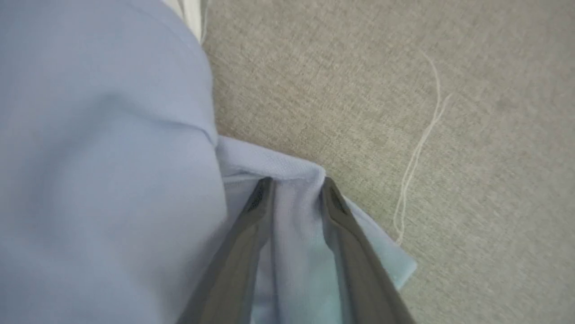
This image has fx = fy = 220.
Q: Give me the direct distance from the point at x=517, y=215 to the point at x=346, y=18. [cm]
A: 12 cm
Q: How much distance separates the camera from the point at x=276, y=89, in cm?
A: 10 cm
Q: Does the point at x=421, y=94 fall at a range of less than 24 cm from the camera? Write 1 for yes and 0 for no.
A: 1
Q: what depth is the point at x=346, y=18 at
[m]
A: 0.10 m
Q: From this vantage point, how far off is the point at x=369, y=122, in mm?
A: 97 mm
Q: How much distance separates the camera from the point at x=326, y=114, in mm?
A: 97 mm
